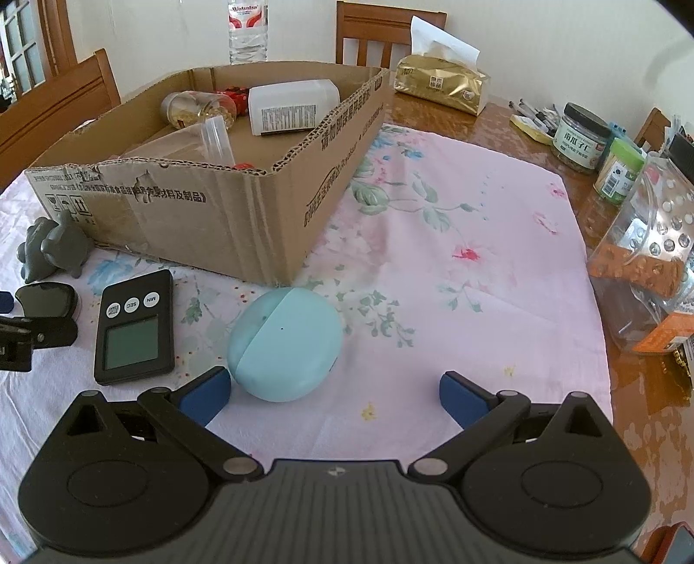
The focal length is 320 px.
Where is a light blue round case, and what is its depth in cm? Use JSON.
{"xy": [285, 341], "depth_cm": 12.8}
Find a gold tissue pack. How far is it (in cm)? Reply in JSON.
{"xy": [446, 83], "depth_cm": 35.4}
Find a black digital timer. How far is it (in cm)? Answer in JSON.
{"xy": [135, 324], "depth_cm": 15.5}
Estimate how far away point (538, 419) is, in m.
0.076
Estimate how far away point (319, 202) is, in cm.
17.6
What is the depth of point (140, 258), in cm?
19.5
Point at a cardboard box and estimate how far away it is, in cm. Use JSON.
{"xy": [251, 226], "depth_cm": 13.8}
